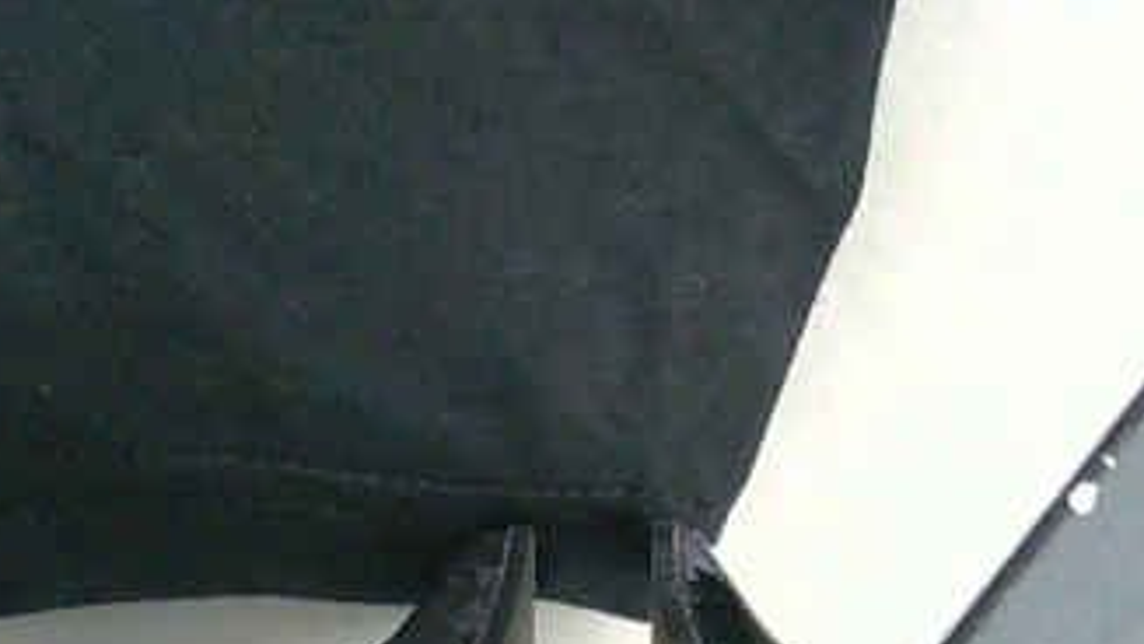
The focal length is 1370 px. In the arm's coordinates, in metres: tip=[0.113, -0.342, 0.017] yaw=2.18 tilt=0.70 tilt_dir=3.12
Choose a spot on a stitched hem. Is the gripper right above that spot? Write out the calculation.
Stitched hem: at (71, 484)
Going straight down, the gripper lands at: (580, 557)
Error right in the picture: about -0.051 m
Error up in the picture: about 0.018 m
Picture right, in the arm's axes = (cos(yaw), sin(yaw)) = (cos(2.18), sin(2.18)) = (-0.572, 0.820)
Picture up, in the arm's axes = (-sin(yaw), cos(yaw)) = (-0.820, -0.572)
Move = error right * picture right + error up * picture up = -0.051 * (-0.572, 0.820) + 0.018 * (-0.820, -0.572) = (0.014, -0.052) m
Goal = tip + move = (0.113, -0.342) + (0.014, -0.052) = (0.127, -0.394) m
Length of the move = sqrt(0.014^2 + (-0.052)^2) = 0.054 m
Lined up (within 0.02 m)? 0.054 >= 0.02, so no
